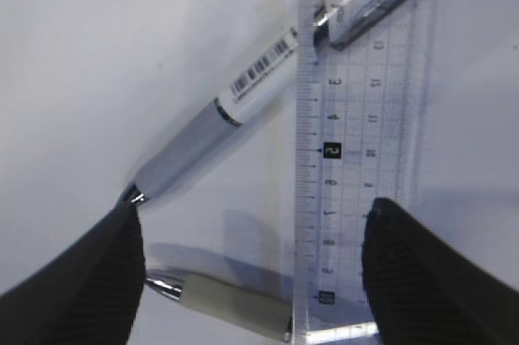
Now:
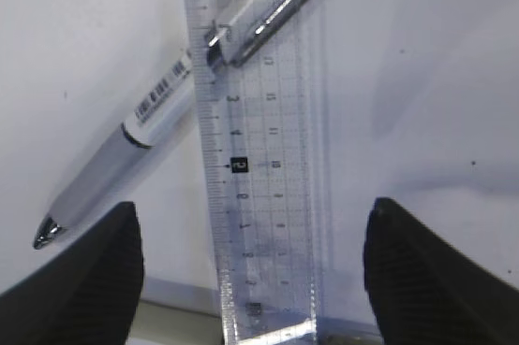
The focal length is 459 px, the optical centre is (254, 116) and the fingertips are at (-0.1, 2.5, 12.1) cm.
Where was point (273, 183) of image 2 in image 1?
[364, 171]
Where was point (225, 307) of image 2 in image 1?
[297, 294]
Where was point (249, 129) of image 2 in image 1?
[347, 115]
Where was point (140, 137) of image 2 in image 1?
[233, 114]
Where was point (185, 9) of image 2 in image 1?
out of view
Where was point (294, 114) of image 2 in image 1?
[397, 103]
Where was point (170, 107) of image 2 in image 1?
[269, 85]
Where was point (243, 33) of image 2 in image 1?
[354, 14]
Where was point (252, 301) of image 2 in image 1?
[326, 290]
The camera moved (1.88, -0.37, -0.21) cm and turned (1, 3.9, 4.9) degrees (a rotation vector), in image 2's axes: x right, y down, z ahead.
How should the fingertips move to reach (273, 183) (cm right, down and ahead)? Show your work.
Match in image 1: (364, 171)
Lens distortion: small
With the camera's turn undone = (364, 171) rotated by (-1, -3.9, -4.9) degrees = (336, 170)
Disparity in x = 336 - 273 = 63 px
Pixels from centre = 336 - 254 = 82 px
Depth = (focal length × move right - pixels from centre × move ahead) / disparity = (459 × 1.88 - 82 × (-0.21)) / 63 = (862.92 - (-17.22)) / 63 = 880.14 / 63 = 14.0 cm
Right of the camera = (x - centre x) × depth / focal length = (273 - 254) × 14.0 / 459 = 0.6 cm
Down from the camera = (y - centre y) × depth / focal length = (183 - 116) × 14.0 / 459 = 2.0 cm
From the fingertips = (right, down, depth) - fingertips = (0.6, 2.0, 14.0) - (-0.1, 2.5, 12.1) = (0.7, -0.5, 1.9) cm
Between the fingers? no
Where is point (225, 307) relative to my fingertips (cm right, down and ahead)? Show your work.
Match in image 1: (297, 294)
Lens distortion: small
With the camera's turn undone = (297, 294) rotated by (-1, -3.9, -4.9) degrees = (281, 299)
Disparity in x = 281 - 225 = 56 px
Pixels from centre = 281 - 254 = 27 px
Depth = (focal length × move right - pixels from centre × move ahead) / disparity = (459 × 1.88 - 27 × (-0.21)) / 56 = (862.92 - (-5.67)) / 56 = 868.59 / 56 = 15.5 cm
Right of the camera = (x - centre x) × depth / focal length = (225 - 254) × 15.5 / 459 = -1.0 cm
Down from the camera = (y - centre y) × depth / focal length = (307 - 116) × 15.5 / 459 = 6.4 cm
From the fingertips = (right, down, depth) - fingertips = (-1.0, 6.4, 15.5) - (-0.1, 2.5, 12.1) = (-0.9, 3.9, 3.4) cm
Between the fingers? no
